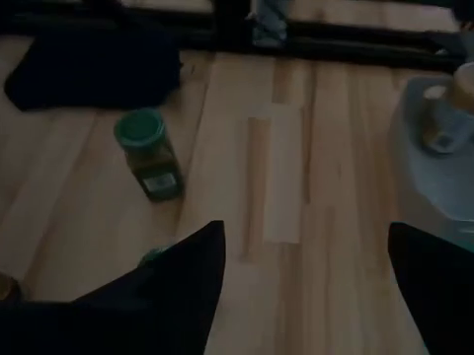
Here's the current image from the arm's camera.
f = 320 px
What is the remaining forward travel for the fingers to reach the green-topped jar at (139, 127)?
193 millimeters
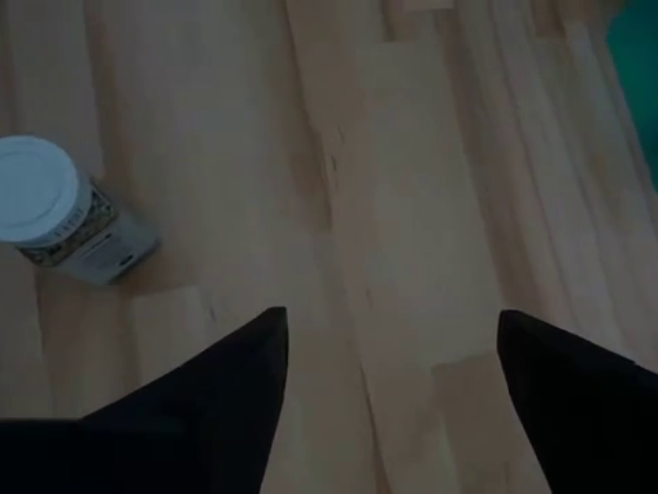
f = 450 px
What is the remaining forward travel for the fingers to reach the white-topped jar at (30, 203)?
74 millimeters
